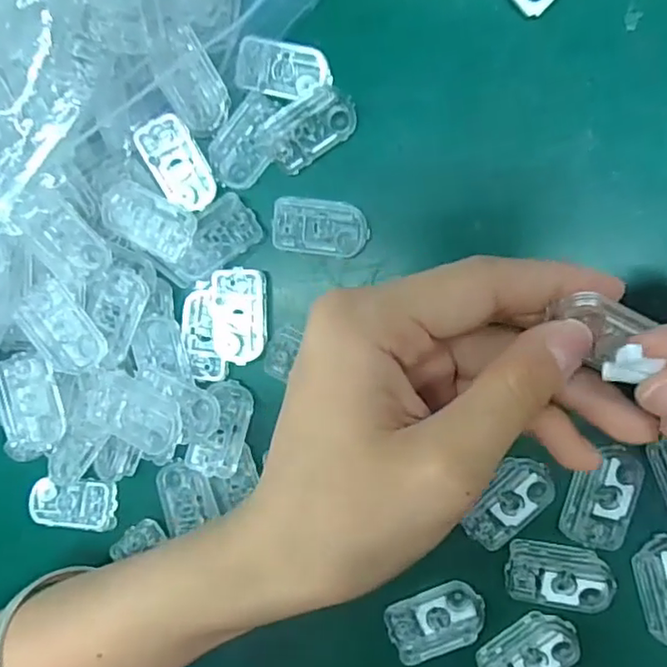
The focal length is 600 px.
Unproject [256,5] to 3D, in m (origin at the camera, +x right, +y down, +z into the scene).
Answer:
(-0.029, -0.125, 0.227)

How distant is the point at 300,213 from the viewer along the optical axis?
229mm

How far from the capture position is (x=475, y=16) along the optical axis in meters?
0.22

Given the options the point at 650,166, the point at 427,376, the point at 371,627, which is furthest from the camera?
the point at 371,627

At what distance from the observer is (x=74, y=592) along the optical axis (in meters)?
0.21

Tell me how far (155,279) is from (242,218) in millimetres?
43

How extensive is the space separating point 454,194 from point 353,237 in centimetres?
4.2

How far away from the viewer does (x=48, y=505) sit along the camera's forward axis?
10.00 inches

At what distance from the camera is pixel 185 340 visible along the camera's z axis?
9.36 inches

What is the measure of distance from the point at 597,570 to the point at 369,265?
0.14 m

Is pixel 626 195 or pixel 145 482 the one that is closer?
pixel 626 195

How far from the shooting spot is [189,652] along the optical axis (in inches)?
7.18

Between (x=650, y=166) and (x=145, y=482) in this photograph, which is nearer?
(x=650, y=166)

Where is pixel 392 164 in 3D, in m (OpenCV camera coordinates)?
(0.023, -0.066, 0.232)

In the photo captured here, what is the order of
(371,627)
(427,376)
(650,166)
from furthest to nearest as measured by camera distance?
(371,627) > (650,166) > (427,376)

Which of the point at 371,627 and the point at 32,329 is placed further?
the point at 371,627

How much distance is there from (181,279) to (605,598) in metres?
0.20

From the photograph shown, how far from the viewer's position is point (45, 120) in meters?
0.19

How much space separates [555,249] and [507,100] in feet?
0.19

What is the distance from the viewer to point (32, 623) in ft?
0.68

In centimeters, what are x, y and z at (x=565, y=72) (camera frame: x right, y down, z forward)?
(8.4, -9.5, 21.7)

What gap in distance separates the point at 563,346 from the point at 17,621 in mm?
205

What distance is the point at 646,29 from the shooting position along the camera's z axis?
210 millimetres
